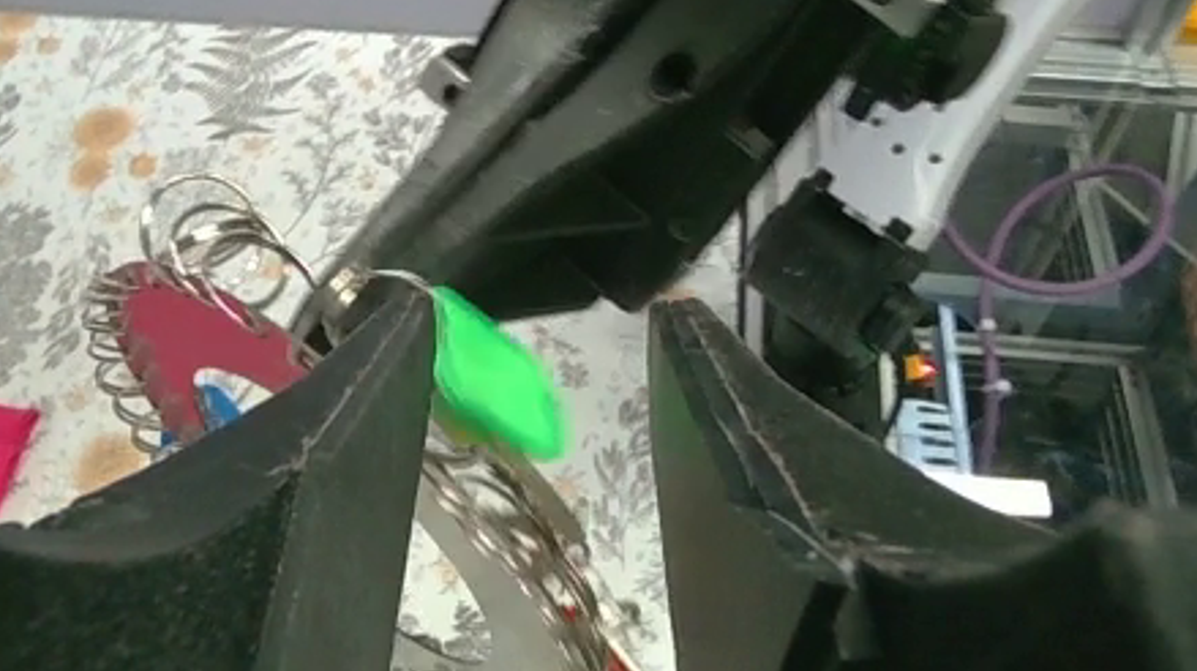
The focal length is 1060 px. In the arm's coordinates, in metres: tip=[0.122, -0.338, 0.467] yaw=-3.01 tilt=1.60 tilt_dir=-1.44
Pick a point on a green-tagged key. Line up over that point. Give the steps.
Green-tagged key: at (489, 375)
Going straight down, the gripper lands at: (542, 471)
Offset right in the image ≈ -0.009 m
Offset up in the image ≈ 0.013 m
Image right, in the arm's axes = (cos(yaw), sin(yaw)) = (cos(-3.01), sin(-3.01)) = (-0.991, -0.131)
Image up, in the arm's axes = (-sin(yaw), cos(yaw)) = (0.131, -0.991)
Move = offset right × image right + offset up × image up = -0.009 × (-0.991, -0.131) + 0.013 × (0.131, -0.991) = (0.011, -0.012) m
Target = tip + move = (0.122, -0.338) + (0.011, -0.012) = (0.133, -0.350) m
Length of the move = √(0.011² + (-0.012)²) = 0.016 m
Lined up to begin with (within 0.02 m)? 0.016 < 0.02, so yes
